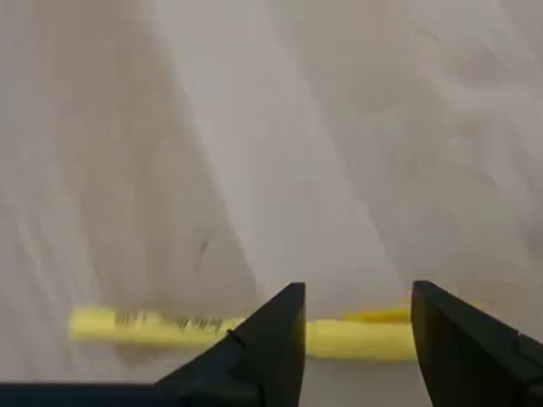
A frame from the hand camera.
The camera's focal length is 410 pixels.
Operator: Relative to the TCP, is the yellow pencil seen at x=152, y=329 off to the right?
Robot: Nope
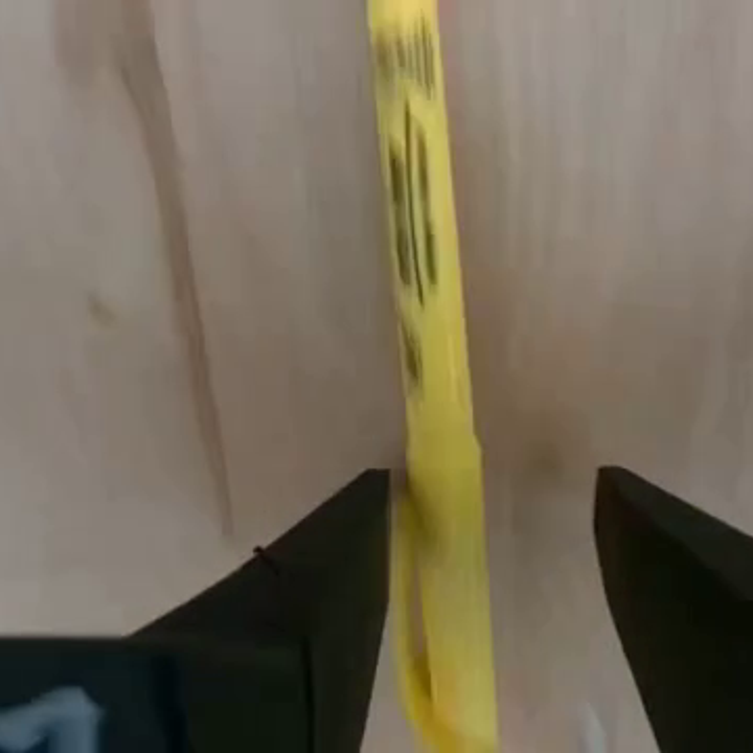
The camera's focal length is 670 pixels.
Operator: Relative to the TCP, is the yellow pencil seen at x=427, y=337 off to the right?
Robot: Nope
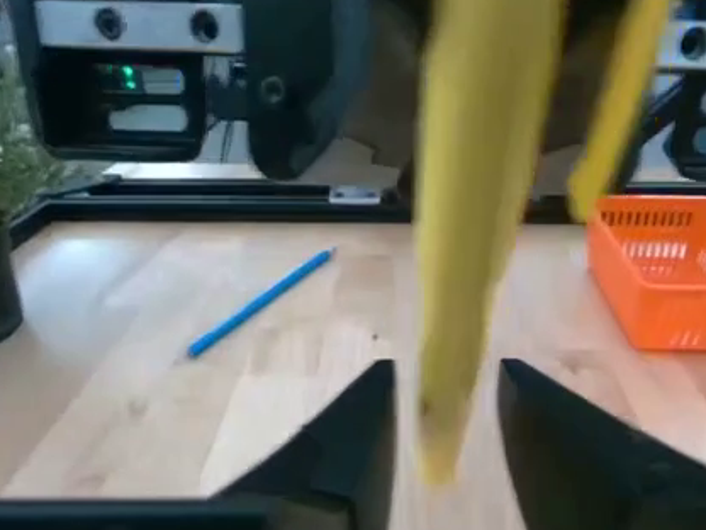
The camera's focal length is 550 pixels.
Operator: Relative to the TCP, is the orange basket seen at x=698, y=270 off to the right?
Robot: Yep
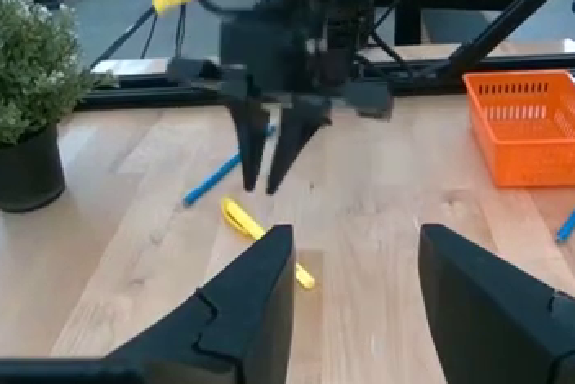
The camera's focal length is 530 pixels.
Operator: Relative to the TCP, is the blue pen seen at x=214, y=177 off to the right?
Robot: Nope
